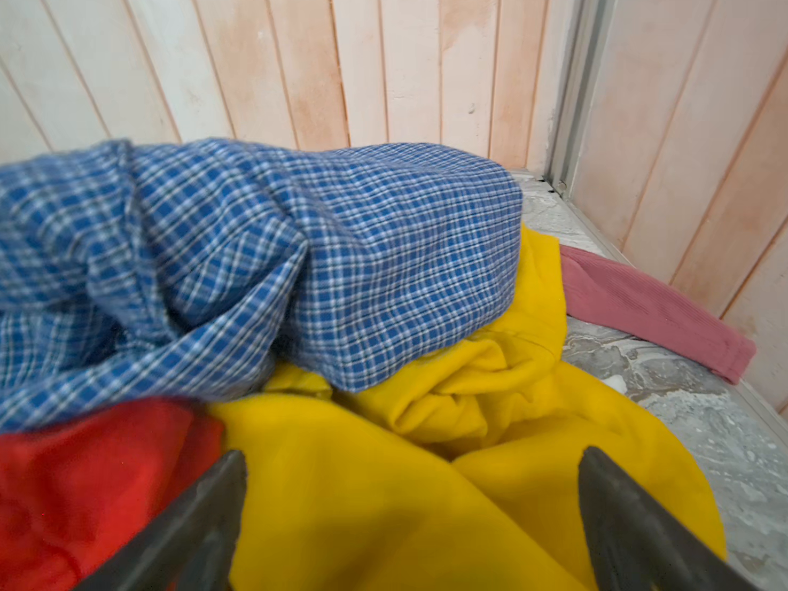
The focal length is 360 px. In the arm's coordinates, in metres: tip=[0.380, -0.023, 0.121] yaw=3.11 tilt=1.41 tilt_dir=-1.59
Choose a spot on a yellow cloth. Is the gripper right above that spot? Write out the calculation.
Yellow cloth: at (366, 512)
Spot straight below the gripper: (412, 520)
Error right in the picture ~ -0.015 m
Error up in the picture ~ 0.002 m
Picture right, in the arm's axes = (cos(yaw), sin(yaw)) = (cos(3.11), sin(3.11)) = (-1.000, 0.032)
Picture up, in the arm's axes = (-sin(yaw), cos(yaw)) = (-0.032, -1.000)
Move = error right * picture right + error up * picture up = -0.015 * (-1.000, 0.032) + 0.002 * (-0.032, -1.000) = (0.015, -0.002) m
Target = tip + move = (0.380, -0.023) + (0.015, -0.002) = (0.395, -0.025) m
Length of the move = sqrt(0.015**2 + (-0.002)**2) = 0.015 m
Lined up (within 0.02 m)? 0.015 < 0.02, so yes
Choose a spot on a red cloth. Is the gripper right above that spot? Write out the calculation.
Red cloth: at (611, 293)
Spot straight below the gripper: (412, 520)
Error right in the picture ~ 0.149 m
Error up in the picture ~ 0.160 m
Picture right, in the arm's axes = (cos(yaw), sin(yaw)) = (cos(3.11), sin(3.11)) = (-1.000, 0.032)
Picture up, in the arm's axes = (-sin(yaw), cos(yaw)) = (-0.032, -1.000)
Move = error right * picture right + error up * picture up = 0.149 * (-1.000, 0.032) + 0.160 * (-0.032, -1.000) = (-0.154, -0.155) m
Target = tip + move = (0.380, -0.023) + (-0.154, -0.155) = (0.226, -0.178) m
Length of the move = sqrt((-0.154)**2 + (-0.155)**2) = 0.218 m
Lined up (within 0.02 m)? 0.218 >= 0.02, so no
